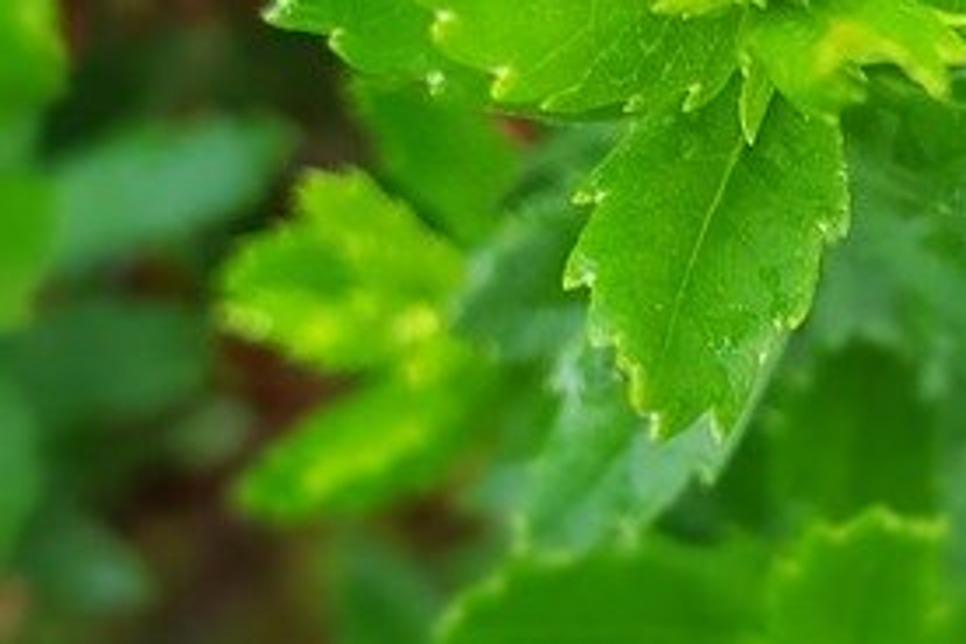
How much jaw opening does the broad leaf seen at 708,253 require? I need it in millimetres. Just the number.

21

